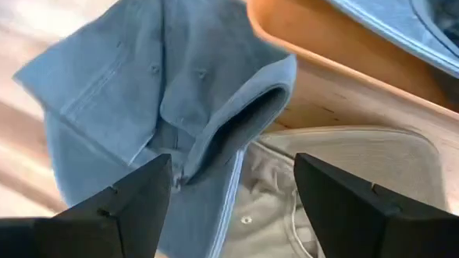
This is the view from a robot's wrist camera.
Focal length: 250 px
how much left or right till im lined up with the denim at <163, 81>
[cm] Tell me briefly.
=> 5.1 cm left to line up with the denim at <163, 81>.
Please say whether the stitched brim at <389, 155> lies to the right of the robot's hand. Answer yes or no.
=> yes
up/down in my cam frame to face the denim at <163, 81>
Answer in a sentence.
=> Head up to aim at the denim at <163, 81>.
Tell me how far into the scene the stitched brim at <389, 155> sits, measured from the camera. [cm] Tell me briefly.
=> Around 19.0 cm.
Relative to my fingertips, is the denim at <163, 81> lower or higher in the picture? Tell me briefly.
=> The denim at <163, 81> is higher in the picture.
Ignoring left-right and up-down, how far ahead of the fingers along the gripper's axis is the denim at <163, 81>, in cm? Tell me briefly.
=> 10.5 cm from the fingertips.
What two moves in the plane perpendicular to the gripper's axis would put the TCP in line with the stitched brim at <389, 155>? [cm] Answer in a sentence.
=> The alignment correction needed for the stitched brim at <389, 155> in the gripper's frame is 12.2 cm right and 3.6 cm down.
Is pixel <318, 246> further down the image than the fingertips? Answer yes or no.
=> Yes.
